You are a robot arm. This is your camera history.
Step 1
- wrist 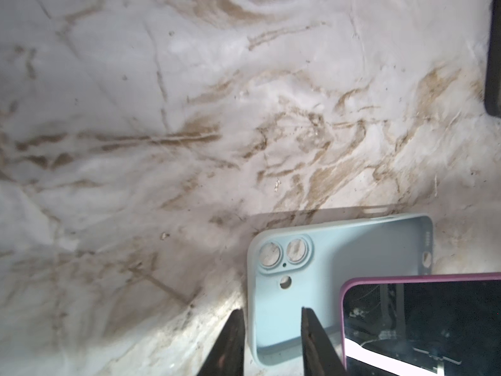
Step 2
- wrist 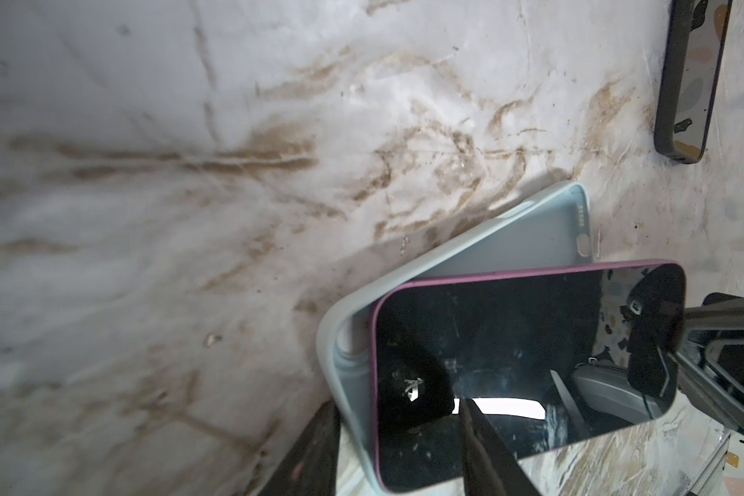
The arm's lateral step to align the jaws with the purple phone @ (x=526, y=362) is 5.2 centimeters to the right.
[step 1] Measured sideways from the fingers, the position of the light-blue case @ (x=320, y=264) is 3.1 centimeters to the right.
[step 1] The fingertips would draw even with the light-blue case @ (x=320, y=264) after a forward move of 4.6 centimeters.
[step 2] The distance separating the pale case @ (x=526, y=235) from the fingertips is 9.5 centimeters.
